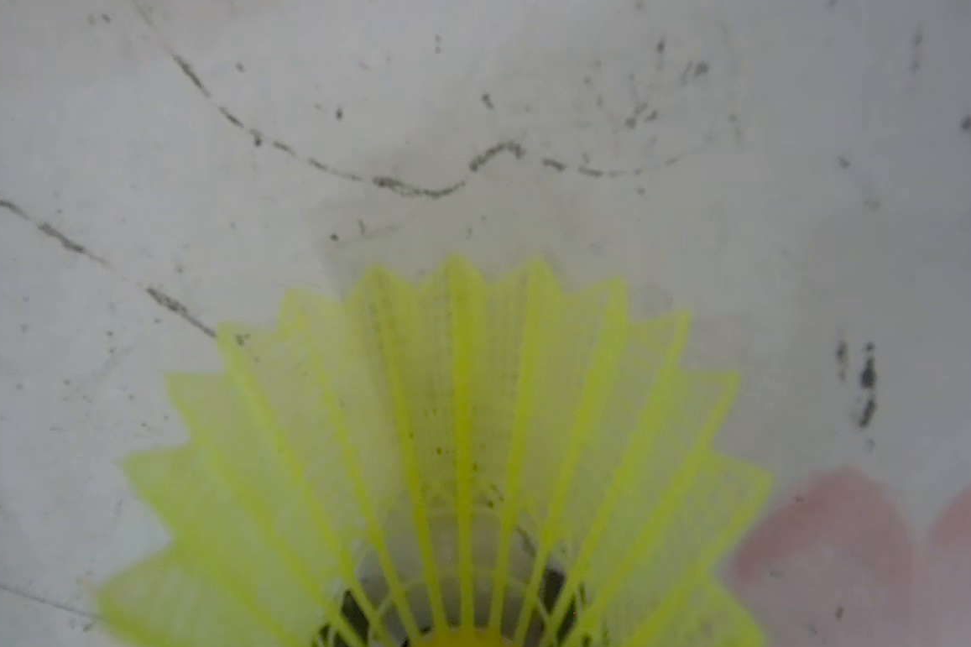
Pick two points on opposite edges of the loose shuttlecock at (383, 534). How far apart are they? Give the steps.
Actual size ≈ 9.8 cm
Opposite edges: (167, 534), (743, 534)
Apparent size = 743 - 167 = 576 px
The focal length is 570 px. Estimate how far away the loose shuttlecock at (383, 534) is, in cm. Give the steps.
Depth = focal length · actual size / apparent size = 570 · 9.8 / 576 = 9.7 cm
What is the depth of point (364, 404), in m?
0.093
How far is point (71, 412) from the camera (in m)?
0.096
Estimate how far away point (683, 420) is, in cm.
9.1
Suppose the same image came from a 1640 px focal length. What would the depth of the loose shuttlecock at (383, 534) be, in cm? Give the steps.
Depth = focal length · actual size / apparent size = 1640 · 9.8 / 576 = 27.9 cm
